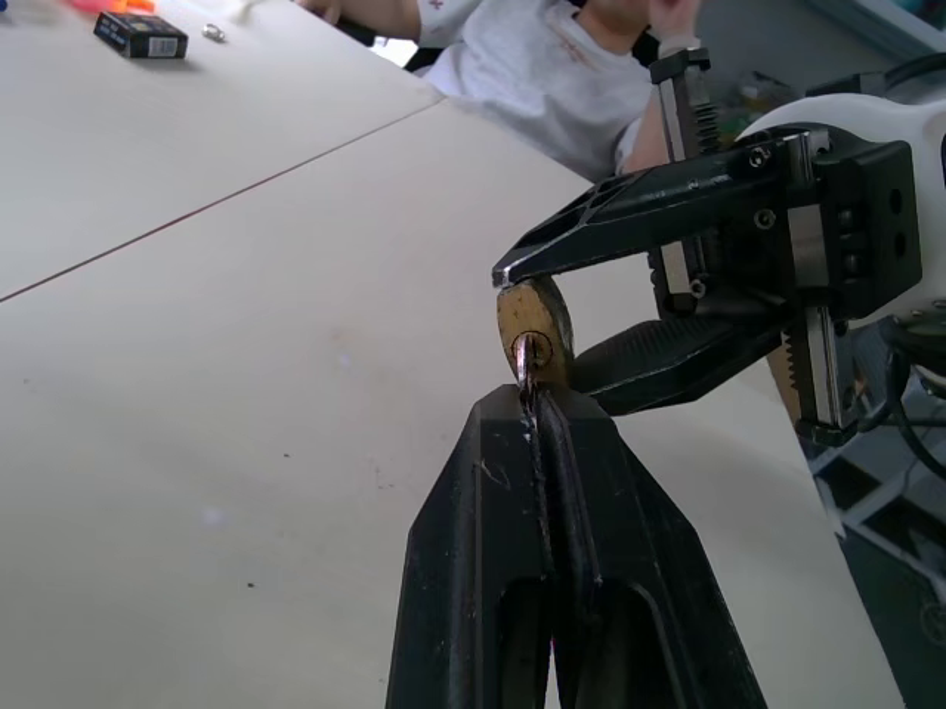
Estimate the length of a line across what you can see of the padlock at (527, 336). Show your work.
Actual size ≈ 1.3 cm
Edges: (501, 342), (570, 328)
Size in the image = sqrt((570 - 501)^2 + (342 - 328)^2) = 70 px
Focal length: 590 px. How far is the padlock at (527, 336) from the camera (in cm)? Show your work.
Depth = focal length * actual size / size in the image = 590 * 1.3 / 70 = 11.0 cm
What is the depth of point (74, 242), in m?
0.223
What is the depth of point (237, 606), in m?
0.154
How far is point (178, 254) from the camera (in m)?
0.246
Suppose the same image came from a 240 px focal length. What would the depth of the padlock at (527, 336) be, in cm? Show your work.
Depth = focal length * actual size / size in the image = 240 * 1.3 / 70 = 4.5 cm
